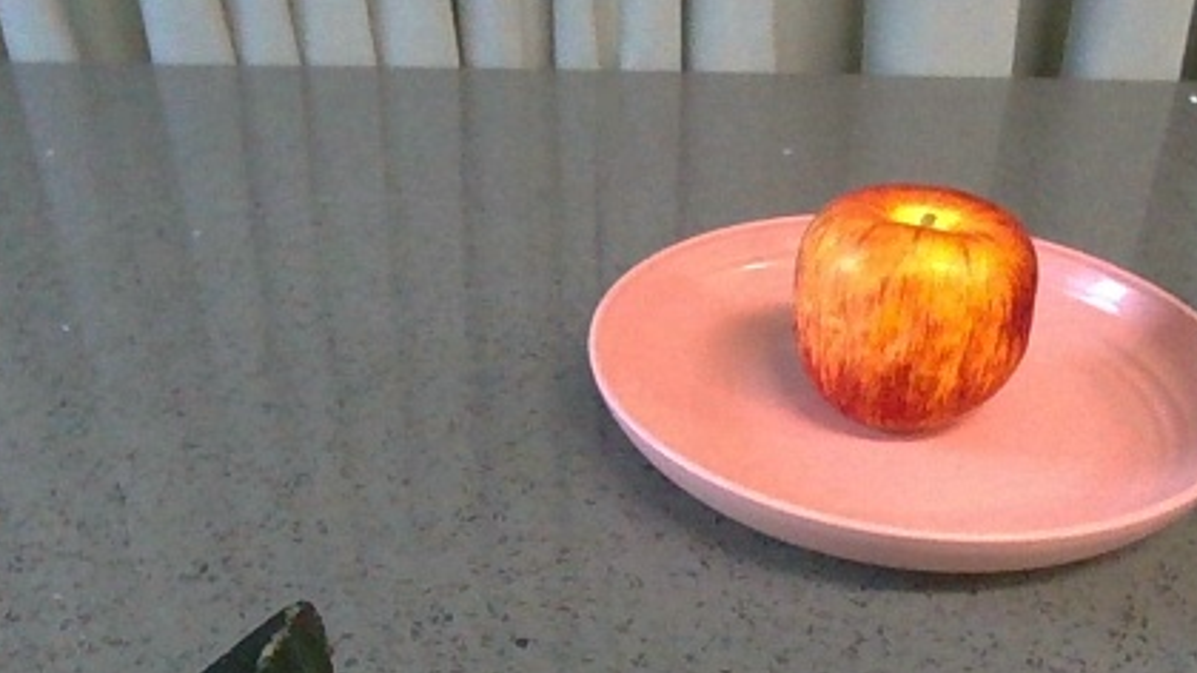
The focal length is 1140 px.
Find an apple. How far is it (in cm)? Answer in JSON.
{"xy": [910, 275], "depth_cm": 30.1}
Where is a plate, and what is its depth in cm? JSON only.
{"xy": [1121, 420], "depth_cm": 34.4}
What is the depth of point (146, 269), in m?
0.45
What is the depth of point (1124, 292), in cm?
38.2
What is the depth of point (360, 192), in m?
0.53
